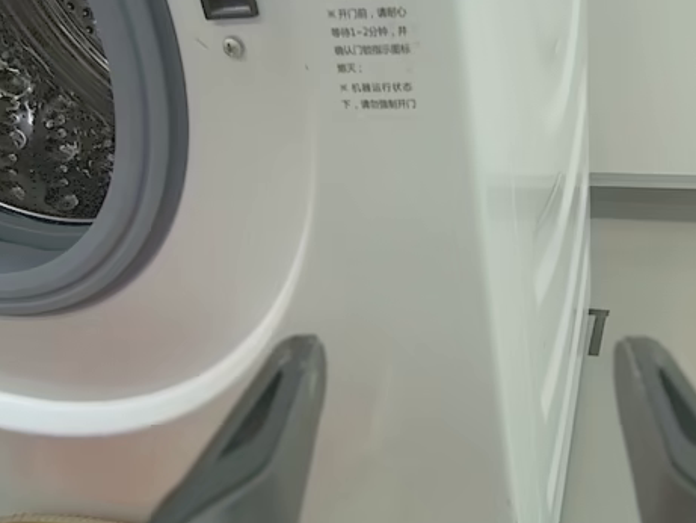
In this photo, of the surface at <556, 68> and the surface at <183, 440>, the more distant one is the surface at <556, 68>.
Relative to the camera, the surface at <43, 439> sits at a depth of 444 mm.
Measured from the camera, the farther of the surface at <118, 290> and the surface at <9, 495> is the surface at <9, 495>.
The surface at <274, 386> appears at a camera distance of 100 mm.
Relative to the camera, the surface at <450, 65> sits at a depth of 258 mm.
